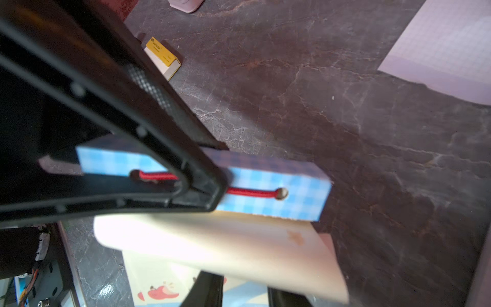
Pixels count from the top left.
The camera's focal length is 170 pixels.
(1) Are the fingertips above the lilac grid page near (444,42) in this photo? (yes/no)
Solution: No
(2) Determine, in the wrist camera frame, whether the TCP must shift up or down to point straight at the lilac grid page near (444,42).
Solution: Up
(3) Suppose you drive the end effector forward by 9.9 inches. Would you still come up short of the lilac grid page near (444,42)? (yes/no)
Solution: No
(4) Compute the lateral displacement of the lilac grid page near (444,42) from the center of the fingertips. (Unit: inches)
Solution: Right by 6.7 inches
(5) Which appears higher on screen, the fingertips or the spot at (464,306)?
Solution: The fingertips
